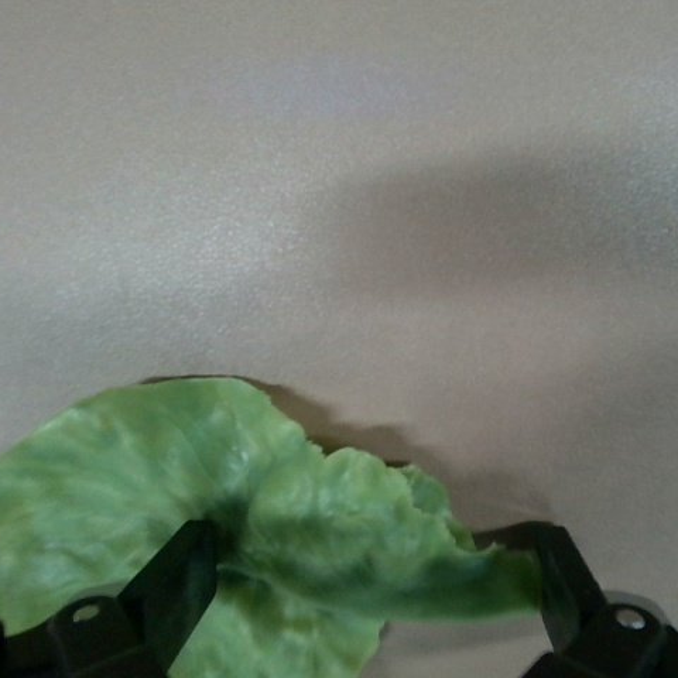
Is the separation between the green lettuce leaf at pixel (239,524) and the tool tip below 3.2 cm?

No

